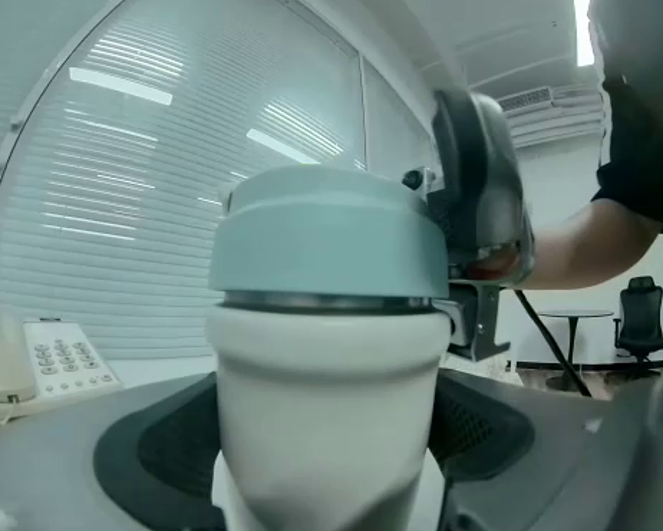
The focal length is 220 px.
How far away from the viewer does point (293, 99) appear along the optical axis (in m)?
0.677

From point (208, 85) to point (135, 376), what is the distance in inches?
29.08

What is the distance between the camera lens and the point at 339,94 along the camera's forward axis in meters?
0.874

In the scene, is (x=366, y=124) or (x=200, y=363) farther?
(x=366, y=124)

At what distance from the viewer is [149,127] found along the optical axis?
361 millimetres

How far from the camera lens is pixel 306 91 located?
727 mm

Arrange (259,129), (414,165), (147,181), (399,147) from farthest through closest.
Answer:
(414,165) > (399,147) > (259,129) > (147,181)

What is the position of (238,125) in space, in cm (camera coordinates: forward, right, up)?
(53.1, -26.0, 40.6)

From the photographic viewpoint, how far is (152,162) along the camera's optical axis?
0.374 m

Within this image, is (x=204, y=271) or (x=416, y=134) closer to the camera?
(x=204, y=271)

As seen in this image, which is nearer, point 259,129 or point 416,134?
point 259,129

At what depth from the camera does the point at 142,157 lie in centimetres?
35.6

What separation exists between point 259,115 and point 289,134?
11.7 cm

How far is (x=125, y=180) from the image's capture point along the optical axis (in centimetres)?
33.2

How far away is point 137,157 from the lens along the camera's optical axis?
1.138 ft

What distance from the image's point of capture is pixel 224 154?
50.2 centimetres

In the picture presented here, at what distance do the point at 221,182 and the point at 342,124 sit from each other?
2.097 feet

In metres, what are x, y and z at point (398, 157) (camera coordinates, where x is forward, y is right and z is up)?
(1.230, 0.411, 0.663)

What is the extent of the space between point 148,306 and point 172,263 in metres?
0.107

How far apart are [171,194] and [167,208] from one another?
36 mm

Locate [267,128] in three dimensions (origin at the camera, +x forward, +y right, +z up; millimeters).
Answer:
(598, -195, 431)

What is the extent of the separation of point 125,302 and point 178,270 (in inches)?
5.17

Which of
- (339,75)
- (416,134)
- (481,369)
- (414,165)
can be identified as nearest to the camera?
(339,75)
